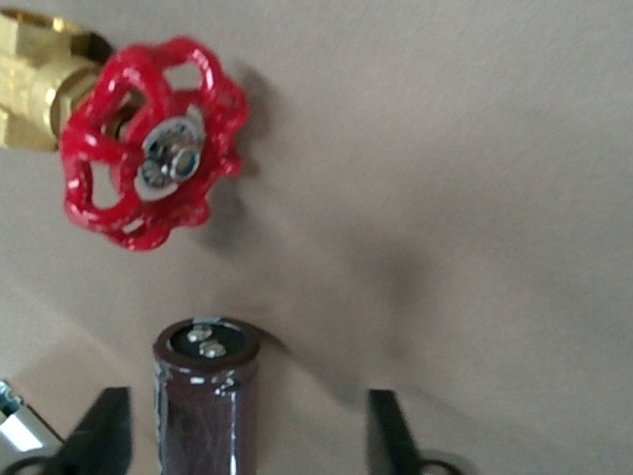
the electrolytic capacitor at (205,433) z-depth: 150 millimetres
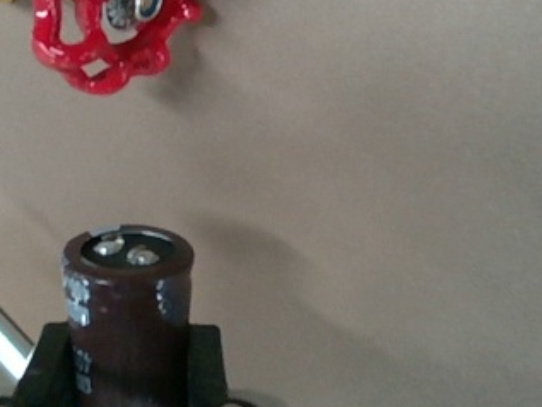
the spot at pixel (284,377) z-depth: 210 millimetres
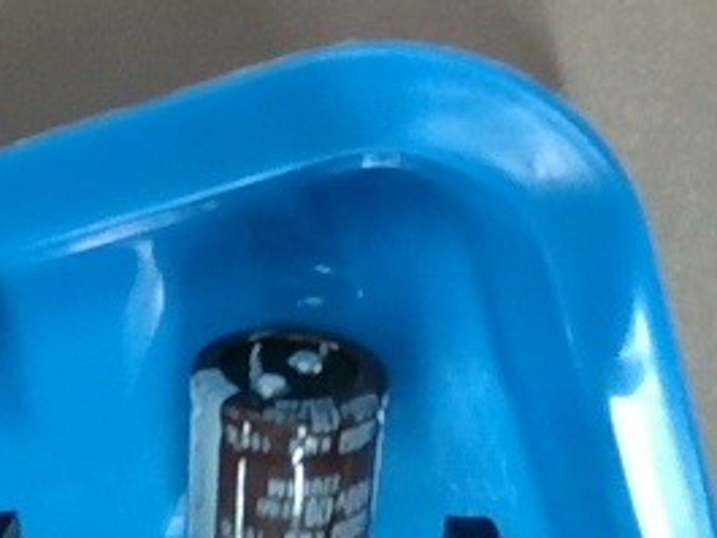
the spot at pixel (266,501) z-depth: 154 millimetres
